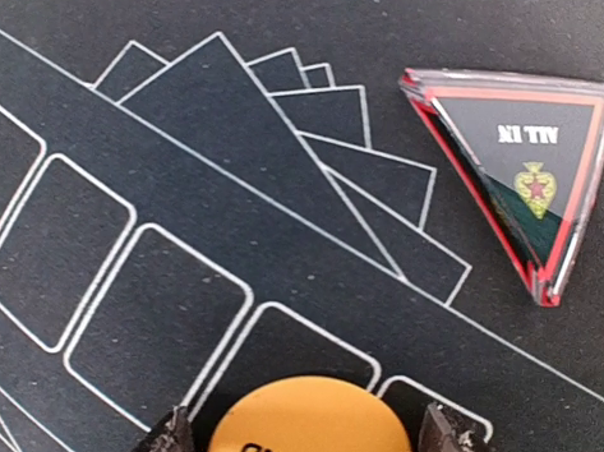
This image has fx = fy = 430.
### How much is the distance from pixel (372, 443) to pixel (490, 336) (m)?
Approximately 0.039 m.

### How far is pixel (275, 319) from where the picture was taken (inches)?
Close to 3.9 in.

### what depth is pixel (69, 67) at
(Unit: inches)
The depth is 4.3 in.

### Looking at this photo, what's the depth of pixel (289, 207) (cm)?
Close to 10.4 cm.

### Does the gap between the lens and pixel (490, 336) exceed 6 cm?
yep

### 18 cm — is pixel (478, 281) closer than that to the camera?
yep

